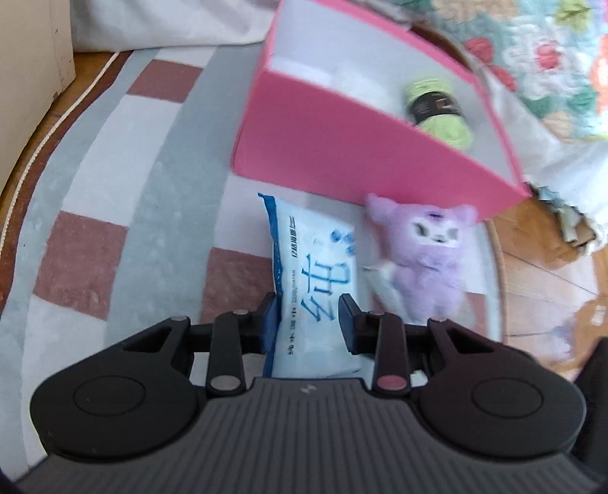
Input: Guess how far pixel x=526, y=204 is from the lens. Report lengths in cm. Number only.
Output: 51.0
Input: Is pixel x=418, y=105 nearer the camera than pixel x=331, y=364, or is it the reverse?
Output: pixel x=331, y=364
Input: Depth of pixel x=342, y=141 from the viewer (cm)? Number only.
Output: 18.8
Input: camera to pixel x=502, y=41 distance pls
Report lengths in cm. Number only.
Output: 24.1
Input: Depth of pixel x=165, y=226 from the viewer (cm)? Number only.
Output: 18.9
